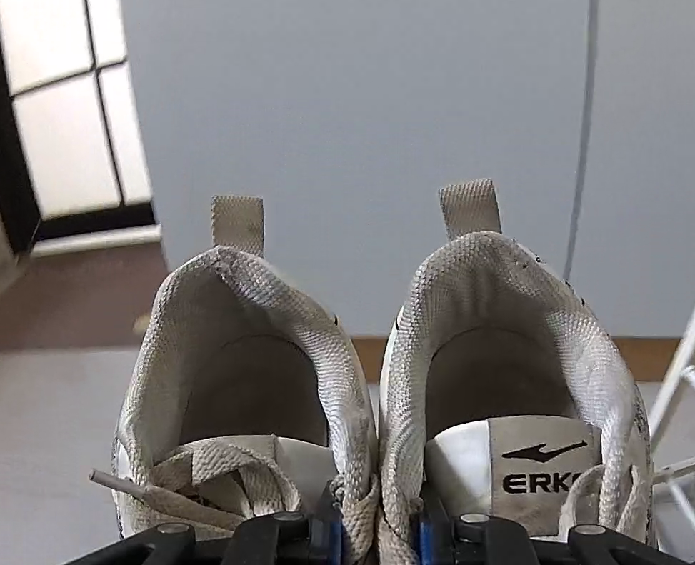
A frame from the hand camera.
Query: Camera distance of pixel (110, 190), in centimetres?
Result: 119.3
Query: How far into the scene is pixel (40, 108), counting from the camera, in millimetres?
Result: 1084
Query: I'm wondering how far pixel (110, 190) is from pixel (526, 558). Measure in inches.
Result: 51.3
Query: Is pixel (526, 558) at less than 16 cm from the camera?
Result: Yes.
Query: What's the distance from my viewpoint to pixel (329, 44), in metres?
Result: 0.505
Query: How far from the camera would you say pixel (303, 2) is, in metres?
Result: 0.483
